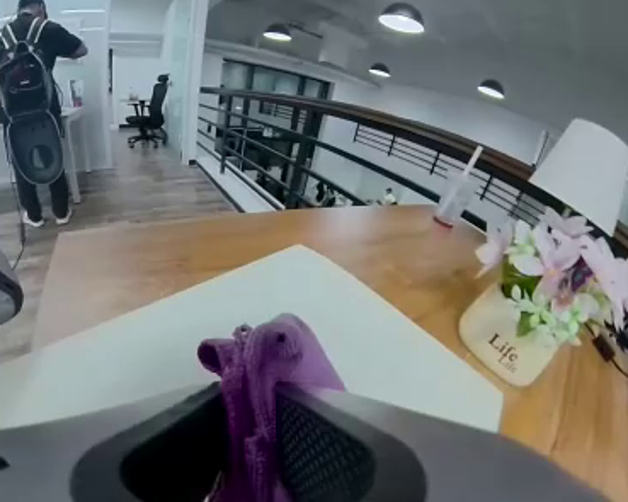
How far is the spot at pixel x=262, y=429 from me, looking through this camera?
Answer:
9.0 cm.
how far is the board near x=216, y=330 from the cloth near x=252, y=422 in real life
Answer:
8.4 cm.
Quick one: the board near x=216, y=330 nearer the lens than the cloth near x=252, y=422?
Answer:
No.
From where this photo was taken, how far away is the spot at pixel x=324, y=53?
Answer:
501.7 cm.
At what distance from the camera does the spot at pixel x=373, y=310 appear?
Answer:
22.1 cm.
